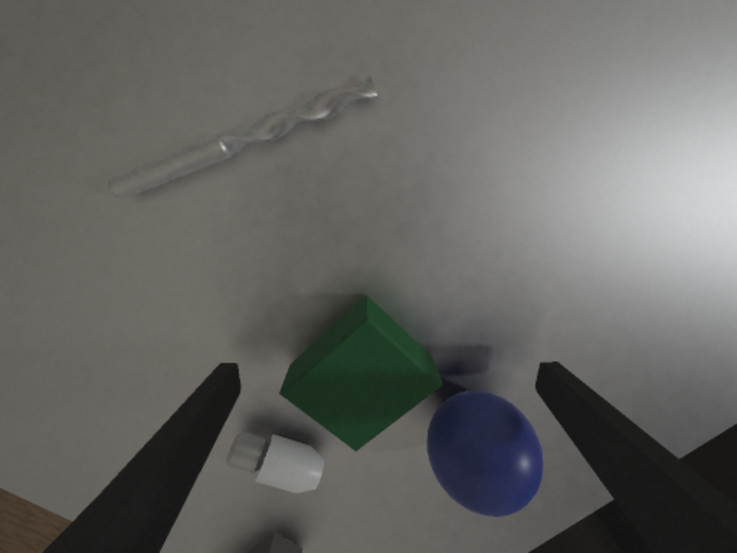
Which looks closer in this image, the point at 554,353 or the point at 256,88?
the point at 256,88

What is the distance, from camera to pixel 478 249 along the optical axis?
0.109m

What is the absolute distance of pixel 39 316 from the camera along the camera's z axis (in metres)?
0.114

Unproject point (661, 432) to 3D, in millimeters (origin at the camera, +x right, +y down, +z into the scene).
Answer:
(133, 71, 139)

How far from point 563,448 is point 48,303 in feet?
0.723

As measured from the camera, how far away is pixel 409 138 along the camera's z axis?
0.097 m

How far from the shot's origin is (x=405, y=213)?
104 mm

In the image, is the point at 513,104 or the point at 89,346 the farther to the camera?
the point at 89,346

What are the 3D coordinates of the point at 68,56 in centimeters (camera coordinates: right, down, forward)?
(-8.6, -6.3, 8.8)

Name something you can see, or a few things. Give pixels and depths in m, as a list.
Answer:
- plug [277, 461]: 0.120 m
- ball [485, 454]: 0.095 m
- block [360, 375]: 0.103 m

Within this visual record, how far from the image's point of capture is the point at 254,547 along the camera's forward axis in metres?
0.157

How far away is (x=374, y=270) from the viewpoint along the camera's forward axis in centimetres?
11.1

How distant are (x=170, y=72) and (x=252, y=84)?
0.078ft

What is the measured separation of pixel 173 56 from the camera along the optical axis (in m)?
0.088

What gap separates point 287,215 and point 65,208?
0.240 feet

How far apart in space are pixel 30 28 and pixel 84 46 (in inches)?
0.55

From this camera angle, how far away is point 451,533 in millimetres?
158
